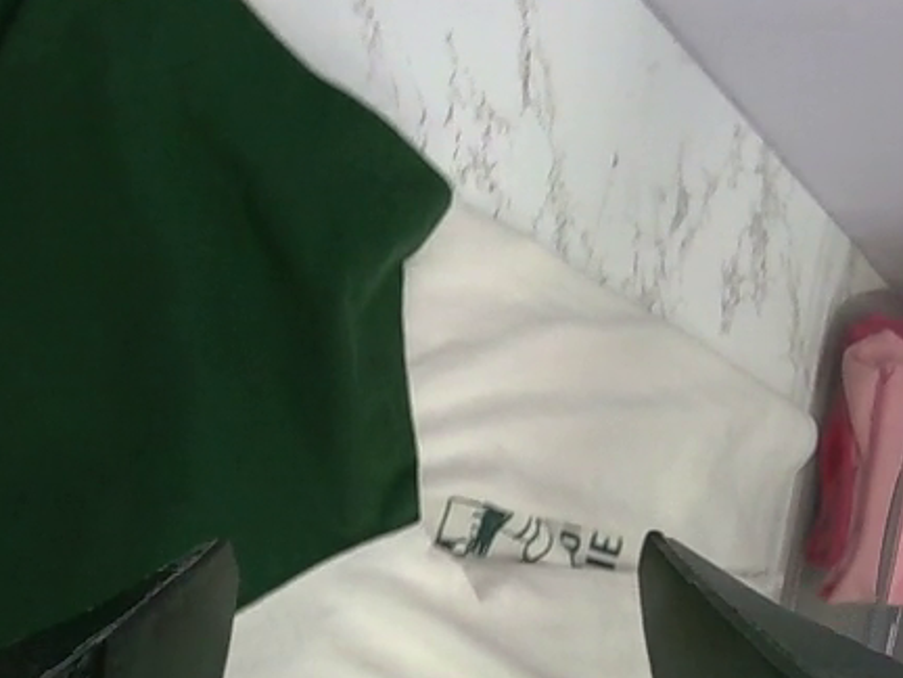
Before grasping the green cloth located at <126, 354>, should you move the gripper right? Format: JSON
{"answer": false}

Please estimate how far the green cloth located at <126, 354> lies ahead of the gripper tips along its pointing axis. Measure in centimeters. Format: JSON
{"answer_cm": 12.6}

